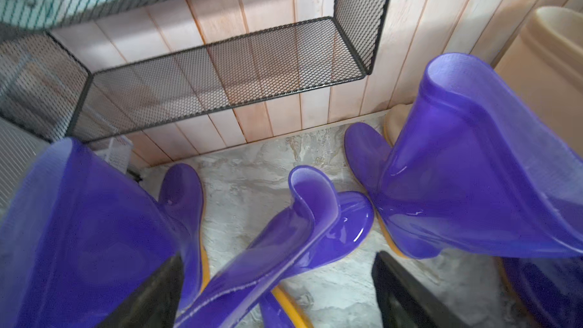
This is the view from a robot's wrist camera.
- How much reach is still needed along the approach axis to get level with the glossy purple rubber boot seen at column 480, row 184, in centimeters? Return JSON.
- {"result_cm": 7}
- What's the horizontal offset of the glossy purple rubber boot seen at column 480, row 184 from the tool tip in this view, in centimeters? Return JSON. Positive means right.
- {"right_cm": 16}
